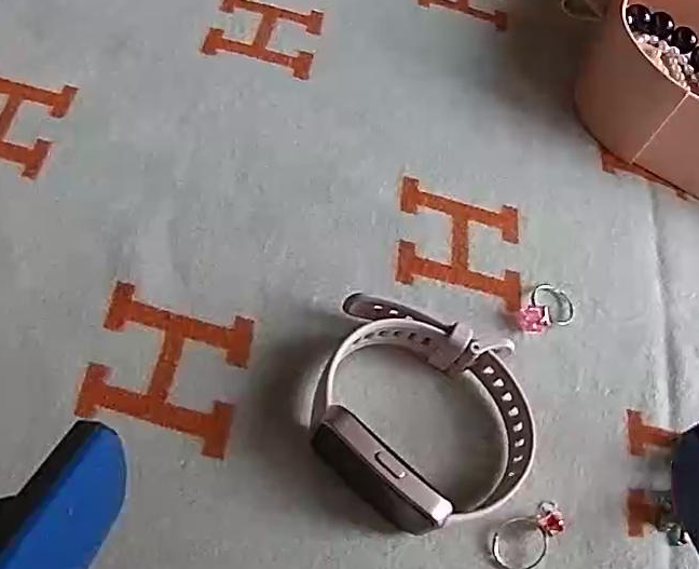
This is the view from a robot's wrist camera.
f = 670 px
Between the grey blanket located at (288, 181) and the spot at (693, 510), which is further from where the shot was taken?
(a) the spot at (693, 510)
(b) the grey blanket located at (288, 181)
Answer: (b) the grey blanket located at (288, 181)
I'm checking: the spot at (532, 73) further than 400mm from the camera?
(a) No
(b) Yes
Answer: (a) No
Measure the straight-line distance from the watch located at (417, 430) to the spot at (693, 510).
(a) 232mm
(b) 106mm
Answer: (b) 106mm
